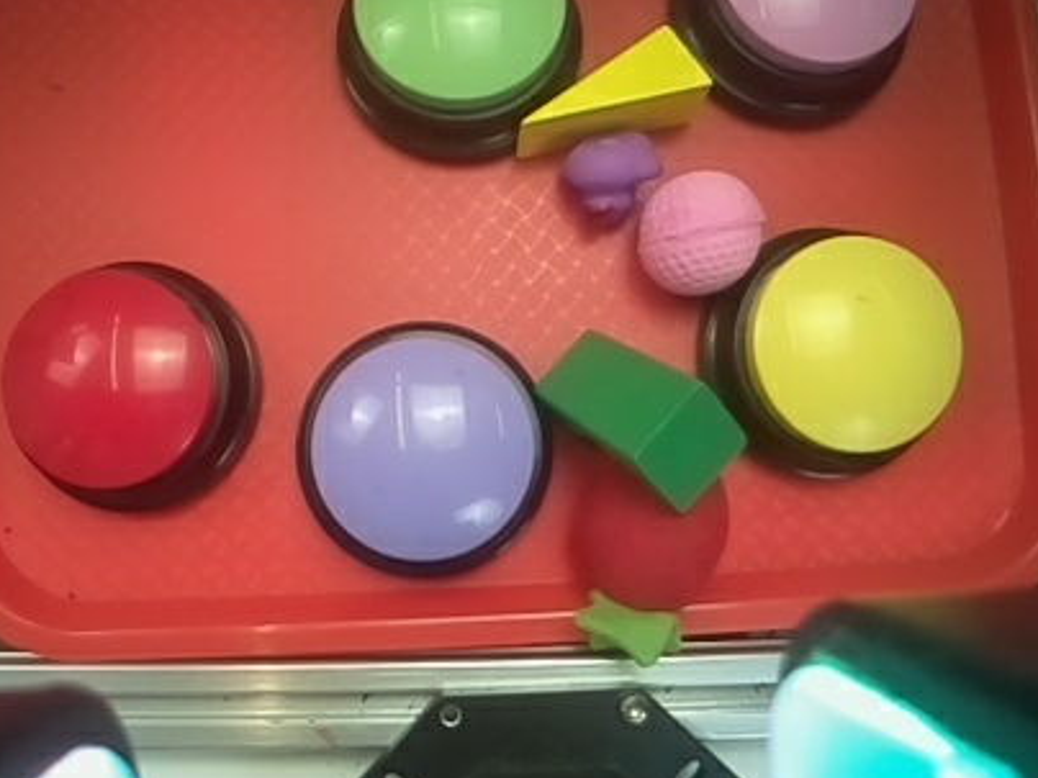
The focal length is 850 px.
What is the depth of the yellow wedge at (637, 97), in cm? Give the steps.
Actual size ≈ 5.4 cm
Edges: (558, 151), (695, 60)
Size in pixels = √((695 - 558)² + (151 - 60)²) = 164 px
Depth = focal length · actual size / size in pixels = 850 · 5.4 / 164 = 28.0 cm
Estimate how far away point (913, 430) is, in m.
0.267
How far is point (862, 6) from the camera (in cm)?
27.1
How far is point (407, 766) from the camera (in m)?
0.269
